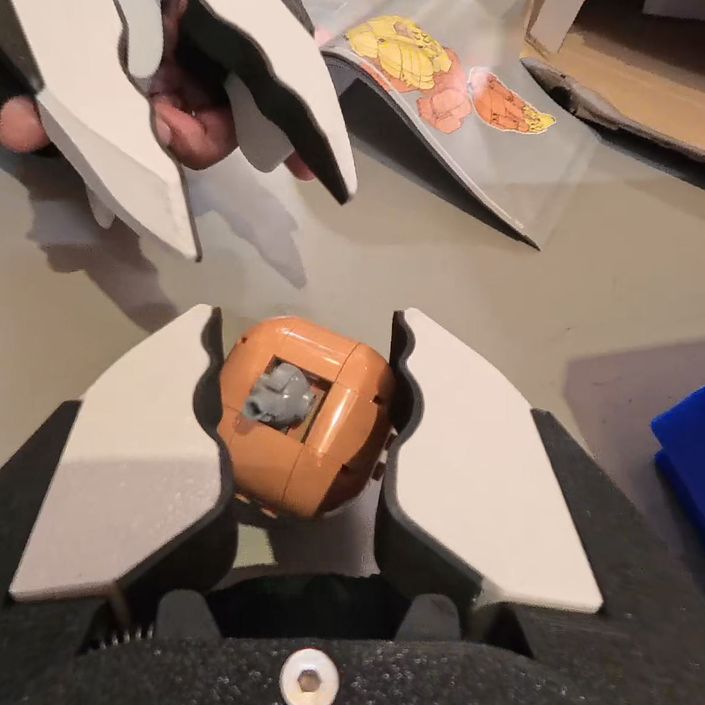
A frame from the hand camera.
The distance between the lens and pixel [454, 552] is 0.069 meters.
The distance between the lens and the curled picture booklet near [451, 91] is 0.269 meters.
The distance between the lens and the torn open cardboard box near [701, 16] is 0.433 meters.
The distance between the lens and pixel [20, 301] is 0.190 meters.
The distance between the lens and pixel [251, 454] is 0.108 meters.
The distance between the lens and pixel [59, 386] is 0.176 meters.
